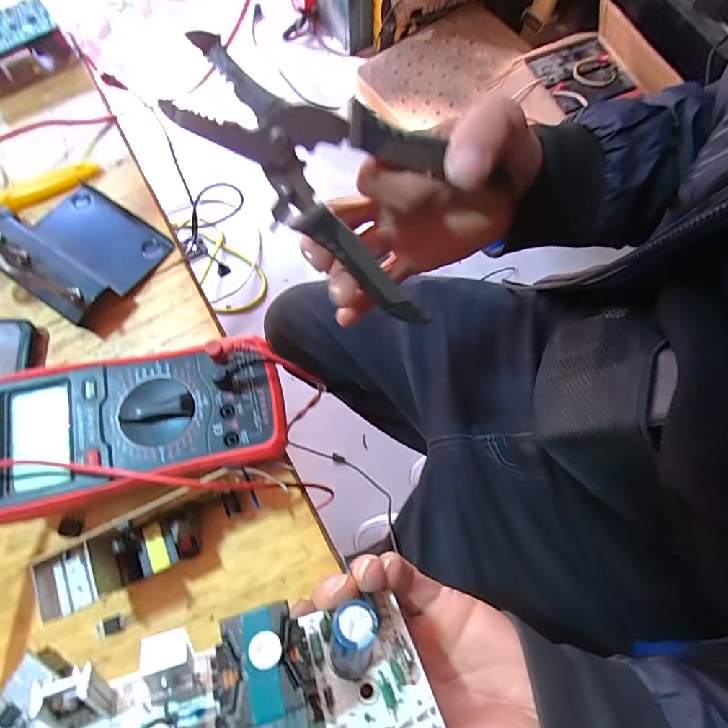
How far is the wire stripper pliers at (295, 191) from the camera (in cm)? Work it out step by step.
Opposite edges: (190, 31), (425, 322)
Actual span across the line of sight ≈ 18.9 cm
Span in the image = √((425 - 190)² + (322 - 31)²) = 374 px
Focal length ≈ 420 px
Distance = focal length × actual span / span in the image = 420 × 18.9 / 374 = 21.2 cm
